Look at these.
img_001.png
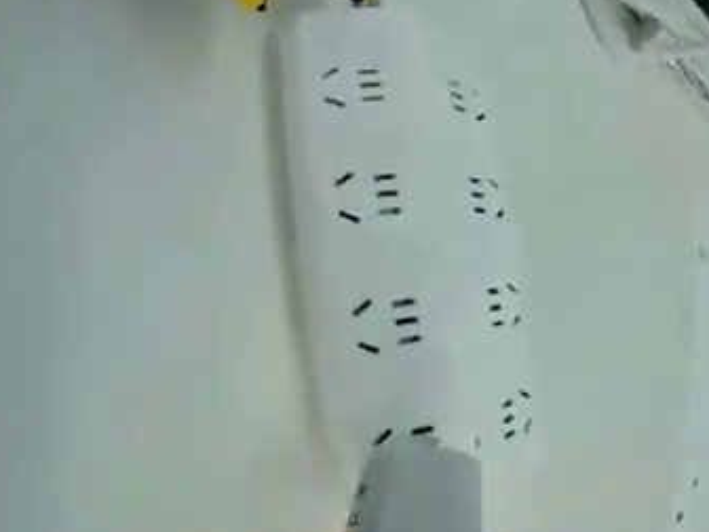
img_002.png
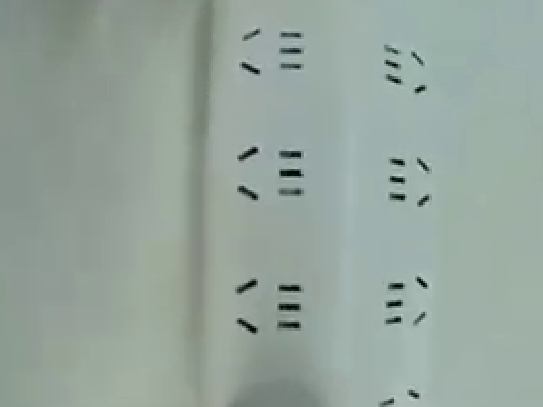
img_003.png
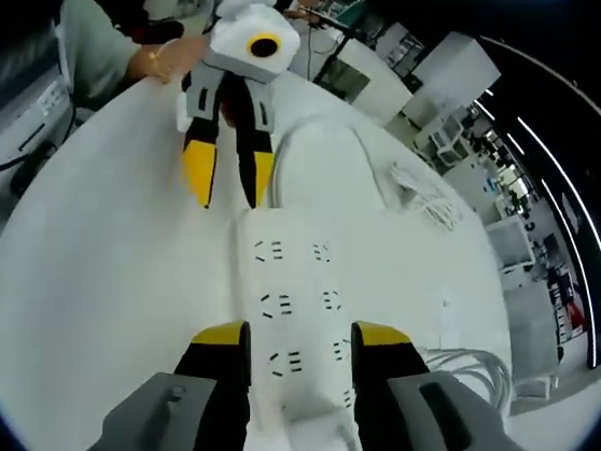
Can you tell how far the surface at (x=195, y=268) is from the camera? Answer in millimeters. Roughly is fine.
173mm.
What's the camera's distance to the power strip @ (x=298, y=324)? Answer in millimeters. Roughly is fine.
159mm.
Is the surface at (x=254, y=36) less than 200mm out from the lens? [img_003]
Yes.
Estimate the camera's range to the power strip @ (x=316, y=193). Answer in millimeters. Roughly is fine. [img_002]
146mm.
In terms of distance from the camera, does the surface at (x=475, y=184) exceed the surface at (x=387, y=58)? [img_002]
Yes.
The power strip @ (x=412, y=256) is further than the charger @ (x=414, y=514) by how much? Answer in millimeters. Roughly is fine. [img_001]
54mm.
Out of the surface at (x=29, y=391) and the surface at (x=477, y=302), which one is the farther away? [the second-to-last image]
The surface at (x=477, y=302).
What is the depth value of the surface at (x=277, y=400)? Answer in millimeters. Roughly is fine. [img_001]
160mm.
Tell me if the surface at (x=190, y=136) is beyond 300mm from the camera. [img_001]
No.
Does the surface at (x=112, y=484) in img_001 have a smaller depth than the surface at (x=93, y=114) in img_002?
Yes.
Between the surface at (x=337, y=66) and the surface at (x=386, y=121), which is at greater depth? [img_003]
The surface at (x=386, y=121).
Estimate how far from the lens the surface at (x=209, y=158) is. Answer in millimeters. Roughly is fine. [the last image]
136mm.
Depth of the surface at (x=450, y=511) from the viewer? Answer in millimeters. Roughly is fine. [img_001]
100mm.
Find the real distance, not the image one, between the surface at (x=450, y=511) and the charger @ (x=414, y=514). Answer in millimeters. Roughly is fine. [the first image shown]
10mm.
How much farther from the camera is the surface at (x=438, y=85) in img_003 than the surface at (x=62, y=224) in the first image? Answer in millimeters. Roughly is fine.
2940mm.
